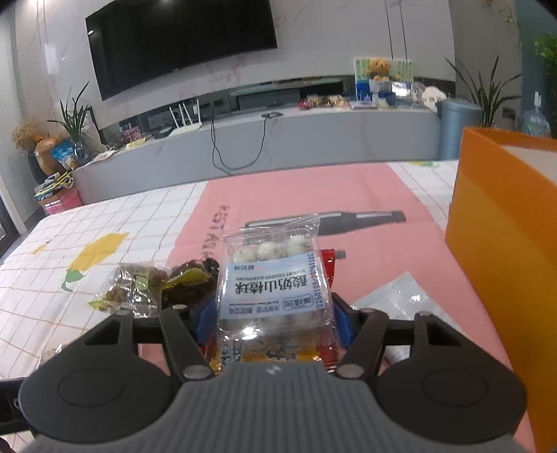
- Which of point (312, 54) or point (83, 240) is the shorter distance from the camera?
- Should be point (83, 240).
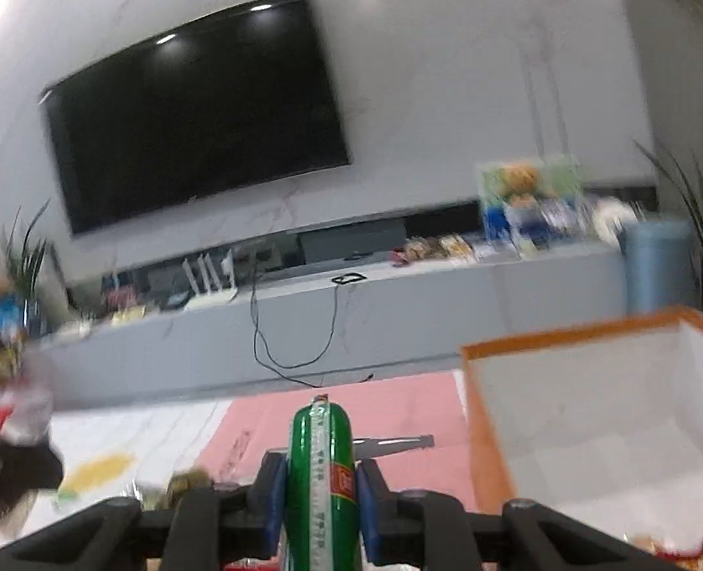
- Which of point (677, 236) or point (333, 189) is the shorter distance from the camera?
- Should be point (677, 236).
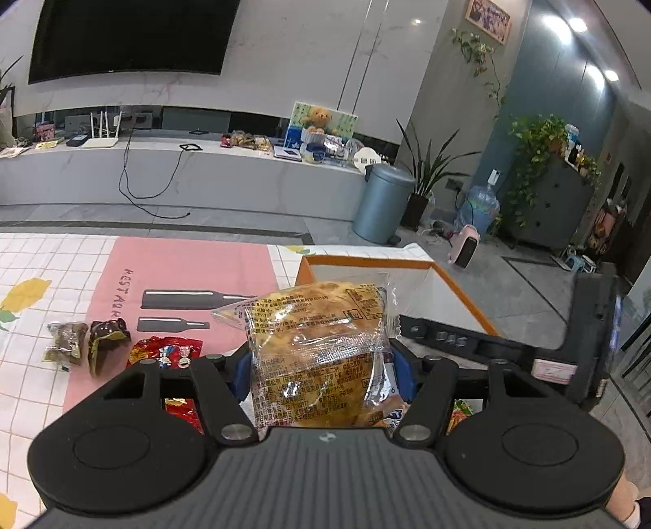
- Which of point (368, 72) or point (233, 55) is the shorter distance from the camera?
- Should be point (233, 55).
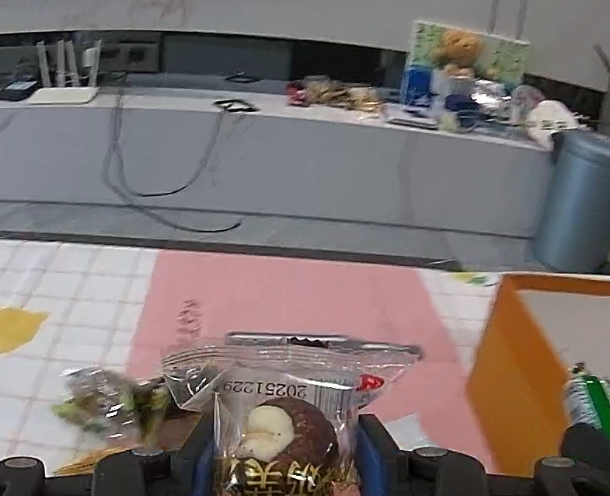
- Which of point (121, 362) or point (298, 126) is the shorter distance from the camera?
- Should be point (121, 362).
